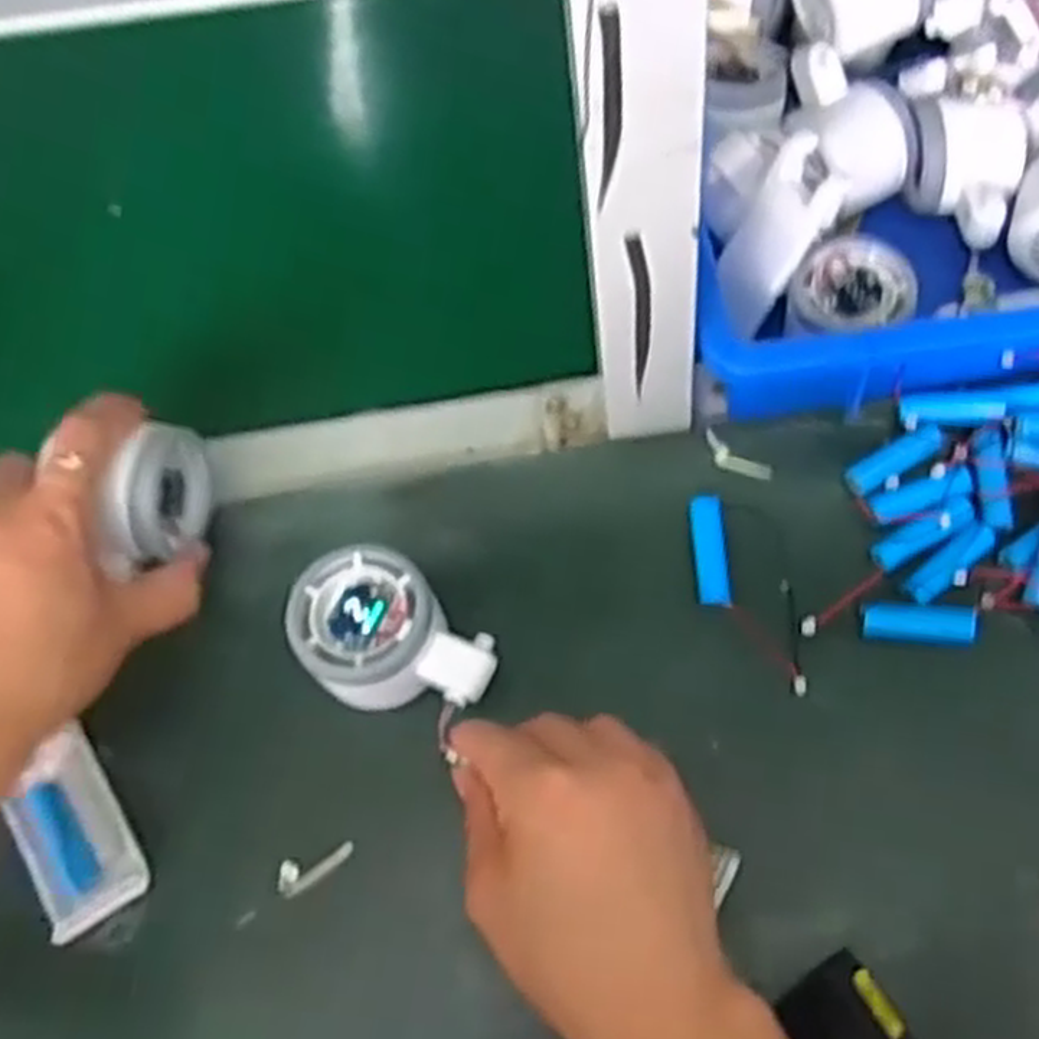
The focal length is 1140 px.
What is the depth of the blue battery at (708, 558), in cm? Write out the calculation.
Endpoints: (702, 495), (716, 608)
Actual span ≈ 5.2 cm
Apparent span = sqrt((716 - 702)^2 + (608 - 495)^2) = 114 px
Depth = focal length * actual span / apparent span = 1140 * 5.2 / 114 = 52.0 cm
